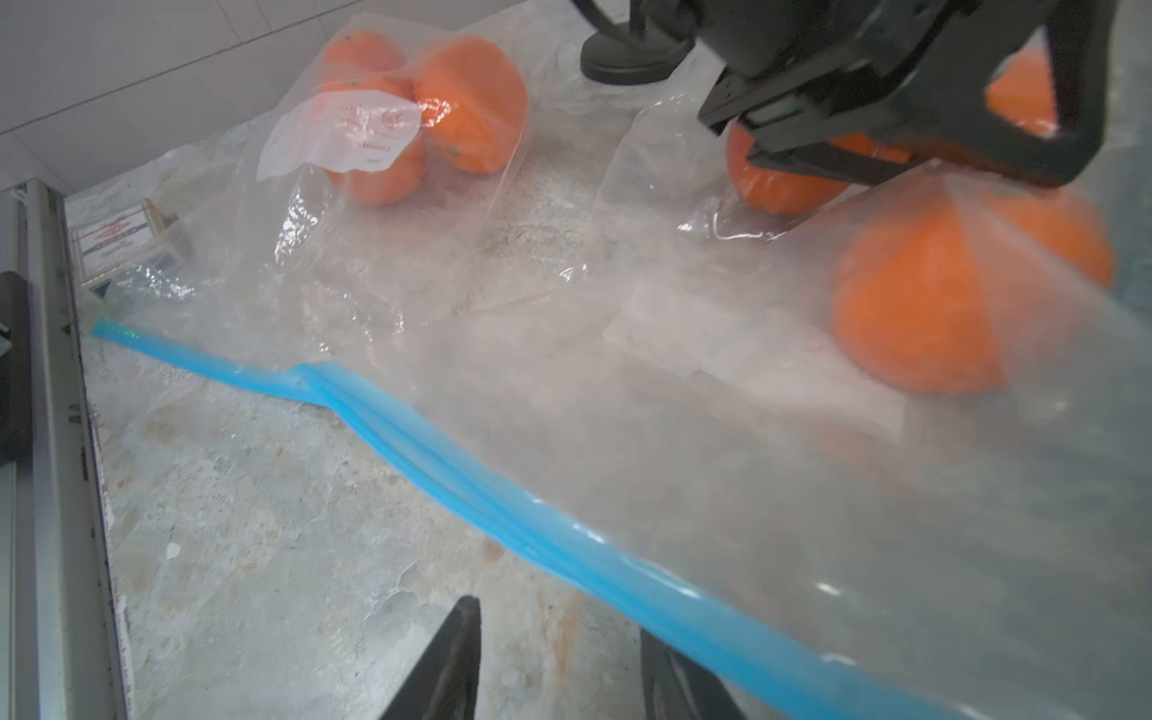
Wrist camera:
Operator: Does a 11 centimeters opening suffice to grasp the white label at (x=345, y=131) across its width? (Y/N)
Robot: Y
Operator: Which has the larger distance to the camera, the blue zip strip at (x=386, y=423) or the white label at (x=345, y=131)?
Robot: That would be the white label.
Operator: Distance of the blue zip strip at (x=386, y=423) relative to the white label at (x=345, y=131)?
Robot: Looks like 0.187 meters.
